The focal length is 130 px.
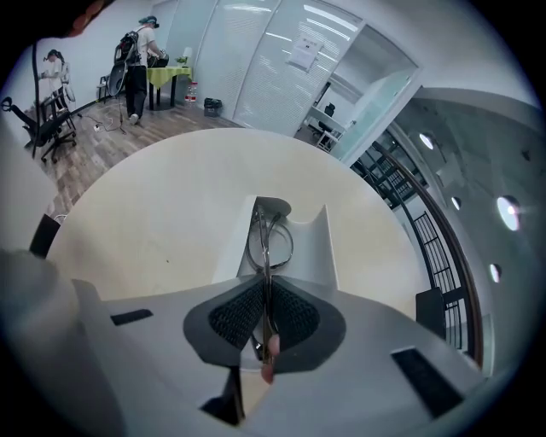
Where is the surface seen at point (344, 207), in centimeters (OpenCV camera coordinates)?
(16.8, -1.5, 27.2)

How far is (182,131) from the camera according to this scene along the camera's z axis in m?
1.449

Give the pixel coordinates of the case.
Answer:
(309, 248)

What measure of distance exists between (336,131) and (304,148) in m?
3.425

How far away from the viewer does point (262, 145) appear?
0.280 metres

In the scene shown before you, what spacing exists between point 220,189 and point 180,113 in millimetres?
2777

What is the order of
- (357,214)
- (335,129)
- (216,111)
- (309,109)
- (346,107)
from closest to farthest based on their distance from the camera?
1. (357,214)
2. (309,109)
3. (216,111)
4. (335,129)
5. (346,107)

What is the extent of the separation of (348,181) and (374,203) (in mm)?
129

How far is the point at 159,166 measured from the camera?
0.148m

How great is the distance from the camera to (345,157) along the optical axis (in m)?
1.775

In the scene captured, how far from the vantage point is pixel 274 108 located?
167.6cm

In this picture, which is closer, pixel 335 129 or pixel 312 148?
pixel 312 148

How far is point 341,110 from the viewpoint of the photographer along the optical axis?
325.8cm

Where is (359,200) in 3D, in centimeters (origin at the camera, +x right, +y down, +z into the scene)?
(26.1, -4.2, 33.5)

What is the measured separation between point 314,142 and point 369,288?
3.630 metres

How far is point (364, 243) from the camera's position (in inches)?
9.20

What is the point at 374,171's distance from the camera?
14.715 ft

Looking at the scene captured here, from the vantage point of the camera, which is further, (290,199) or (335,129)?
(335,129)
